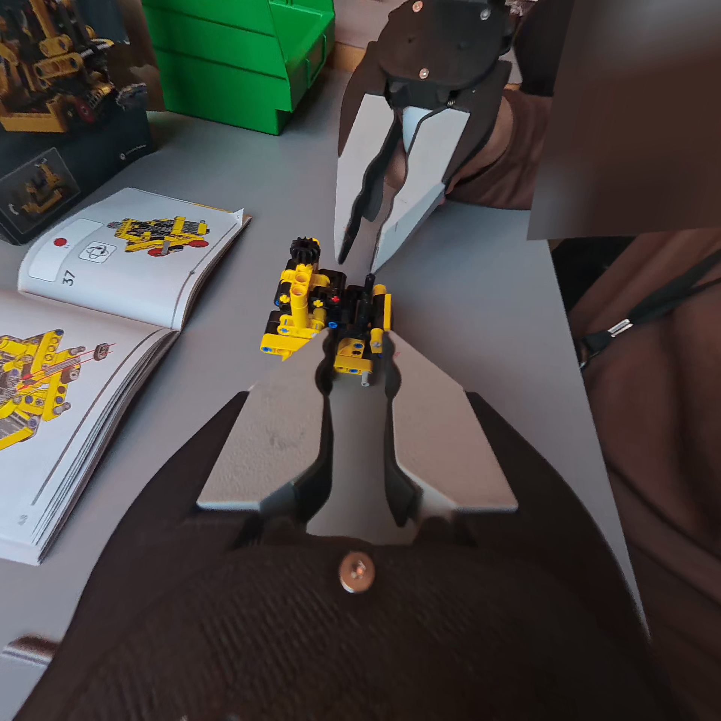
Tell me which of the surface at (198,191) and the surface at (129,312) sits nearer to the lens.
the surface at (129,312)
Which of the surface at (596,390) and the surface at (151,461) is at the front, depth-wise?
the surface at (151,461)
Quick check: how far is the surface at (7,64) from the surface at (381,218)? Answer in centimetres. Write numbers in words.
twenty-four centimetres
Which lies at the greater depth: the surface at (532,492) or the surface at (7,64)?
the surface at (7,64)
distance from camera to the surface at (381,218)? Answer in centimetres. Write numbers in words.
twenty-seven centimetres
